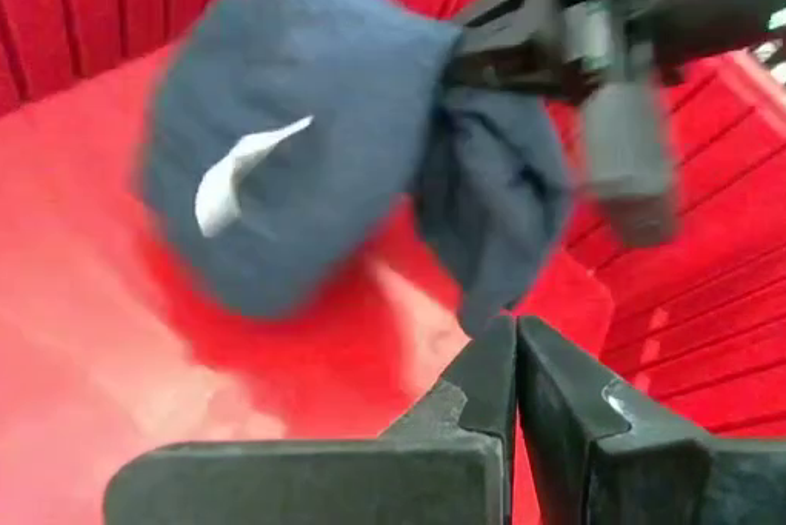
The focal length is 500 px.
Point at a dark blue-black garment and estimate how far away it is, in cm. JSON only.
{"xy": [303, 46], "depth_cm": 20.8}
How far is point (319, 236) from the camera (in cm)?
21.9
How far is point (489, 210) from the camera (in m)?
0.223
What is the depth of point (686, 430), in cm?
6.0
